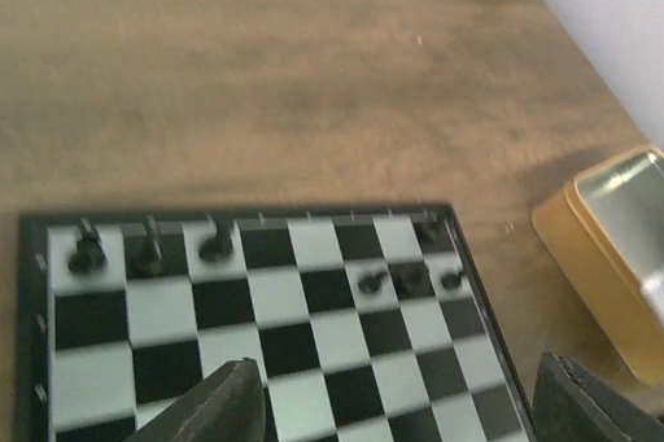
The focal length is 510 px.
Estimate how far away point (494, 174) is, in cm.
48.1
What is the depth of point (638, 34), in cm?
71.0
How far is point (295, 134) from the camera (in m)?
0.391
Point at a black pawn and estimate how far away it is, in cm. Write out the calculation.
Pixel: (87, 258)
Endpoints: (83, 275), (97, 230)
Apparent size = √((97 − 83)² + (275 − 230)²) = 47 px
Actual size ≈ 2.4 cm
Depth = focal length × actual size ÷ apparent size = 510 × 2.4 ÷ 47 = 26.0 cm
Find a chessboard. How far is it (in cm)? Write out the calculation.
Pixel: (355, 303)
Endpoints: (17, 357), (509, 357)
Apparent size = 509 − 17 = 492 px
Actual size ≈ 28.2 cm
Depth = focal length × actual size ÷ apparent size = 510 × 28.2 ÷ 492 = 29.2 cm
